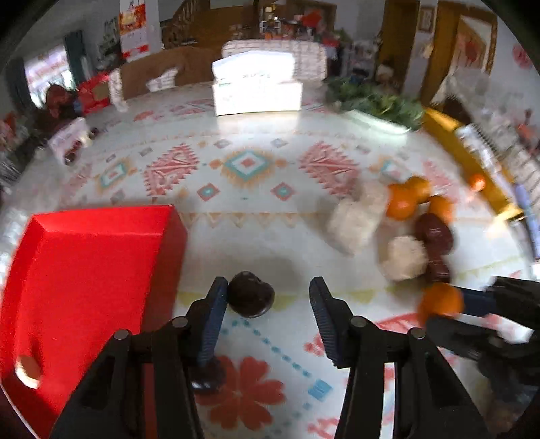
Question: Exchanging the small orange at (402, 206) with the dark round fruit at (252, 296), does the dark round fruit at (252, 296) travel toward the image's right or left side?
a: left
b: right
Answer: b

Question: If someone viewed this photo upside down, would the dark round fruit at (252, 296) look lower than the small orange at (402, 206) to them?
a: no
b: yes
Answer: a

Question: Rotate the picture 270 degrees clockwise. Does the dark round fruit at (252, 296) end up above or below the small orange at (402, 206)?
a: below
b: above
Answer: a

